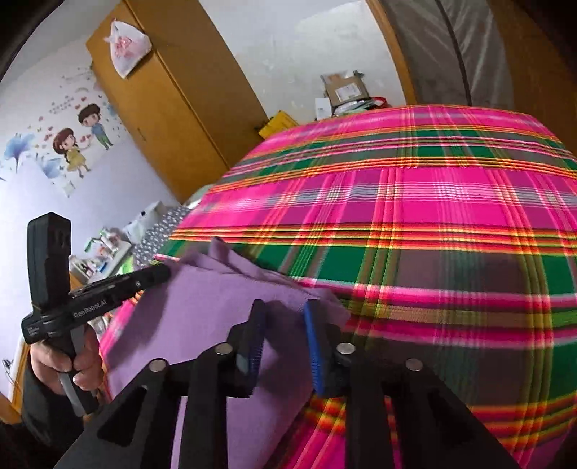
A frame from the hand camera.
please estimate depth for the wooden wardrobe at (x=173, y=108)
The camera is 36.5 inches from the wooden wardrobe at (x=173, y=108).
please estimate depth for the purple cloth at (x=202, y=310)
The camera is 5.9 inches from the purple cloth at (x=202, y=310).
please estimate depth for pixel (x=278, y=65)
The camera is 41.8 inches from pixel (x=278, y=65).
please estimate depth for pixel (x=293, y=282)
The camera is 7.5 inches from pixel (x=293, y=282).
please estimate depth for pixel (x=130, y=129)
The camera is 43.5 inches from pixel (x=130, y=129).
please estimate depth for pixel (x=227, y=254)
The camera is 8.8 inches from pixel (x=227, y=254).
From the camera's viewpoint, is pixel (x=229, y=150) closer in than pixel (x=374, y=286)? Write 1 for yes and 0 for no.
0
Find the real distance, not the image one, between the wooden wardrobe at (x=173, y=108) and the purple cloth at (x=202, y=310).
They're about 49.4 inches apart.
